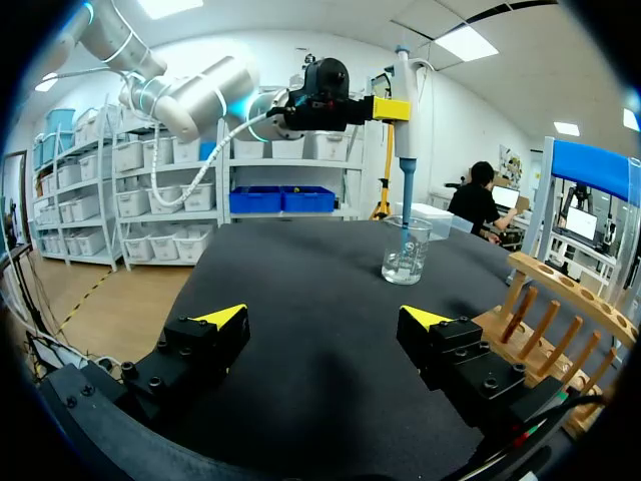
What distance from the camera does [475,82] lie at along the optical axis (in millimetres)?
1965

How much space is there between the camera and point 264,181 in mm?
2100

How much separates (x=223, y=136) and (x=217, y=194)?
462mm

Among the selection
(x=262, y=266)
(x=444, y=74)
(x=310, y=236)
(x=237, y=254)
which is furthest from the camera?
(x=444, y=74)

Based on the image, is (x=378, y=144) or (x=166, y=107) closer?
(x=166, y=107)

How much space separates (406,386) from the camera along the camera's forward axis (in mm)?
119

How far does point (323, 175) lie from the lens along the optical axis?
87.69 inches

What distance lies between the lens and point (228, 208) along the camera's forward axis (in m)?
1.54

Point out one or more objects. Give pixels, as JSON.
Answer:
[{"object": "beaker", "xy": [405, 256]}]

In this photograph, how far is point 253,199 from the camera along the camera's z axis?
60.23 inches

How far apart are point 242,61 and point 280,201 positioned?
4.672 feet

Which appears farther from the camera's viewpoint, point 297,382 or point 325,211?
point 325,211

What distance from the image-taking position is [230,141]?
4.792 feet

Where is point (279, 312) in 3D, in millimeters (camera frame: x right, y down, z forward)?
(-46, 80, 206)

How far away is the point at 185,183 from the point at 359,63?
2.34m

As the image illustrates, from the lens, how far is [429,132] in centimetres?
232.9

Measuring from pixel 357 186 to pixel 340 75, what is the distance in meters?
2.06

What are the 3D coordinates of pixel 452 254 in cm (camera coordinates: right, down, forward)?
(26.0, 4.0, 37.4)
